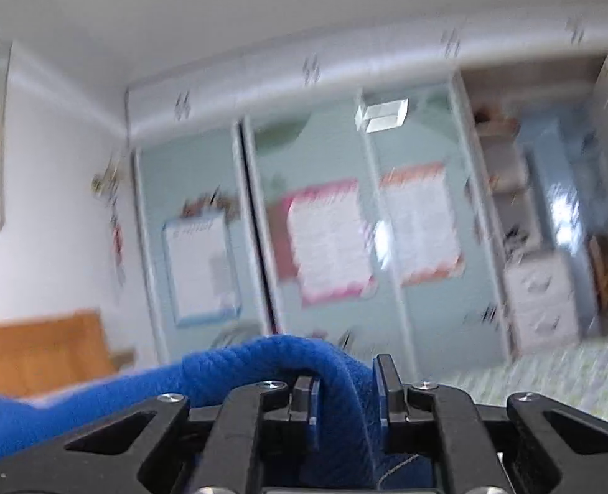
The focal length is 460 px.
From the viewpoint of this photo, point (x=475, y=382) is 58.7in away.
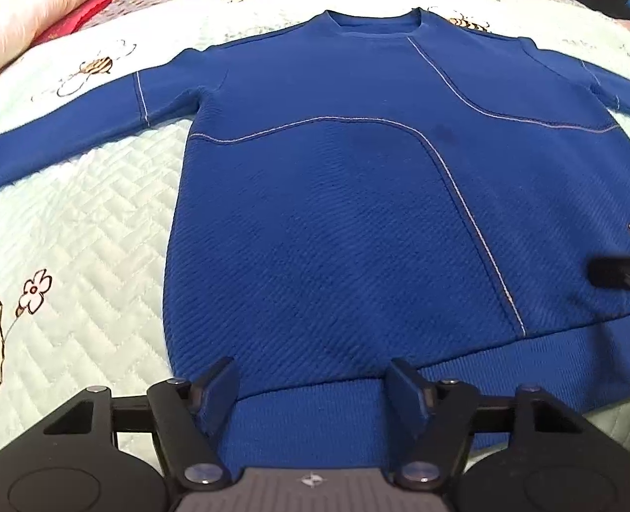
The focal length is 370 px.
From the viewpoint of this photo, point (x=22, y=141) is 12.7in away.
